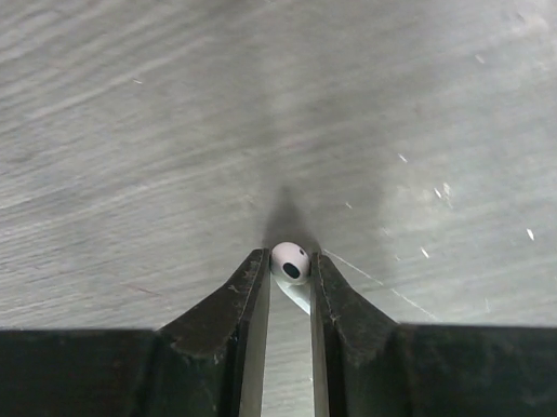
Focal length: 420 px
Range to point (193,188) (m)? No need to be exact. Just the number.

0.15

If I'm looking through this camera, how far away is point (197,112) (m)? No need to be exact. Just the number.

0.14

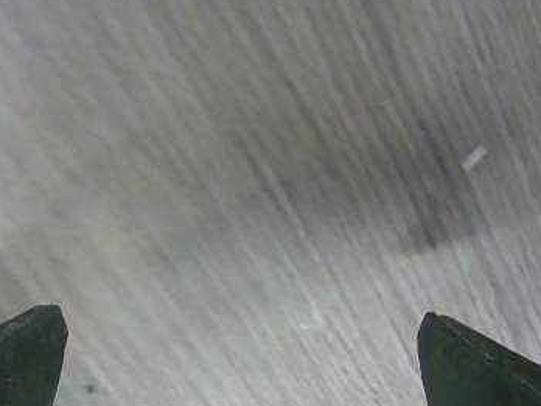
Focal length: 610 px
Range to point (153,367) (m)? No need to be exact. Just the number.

0.19

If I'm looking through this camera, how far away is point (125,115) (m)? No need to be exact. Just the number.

0.16

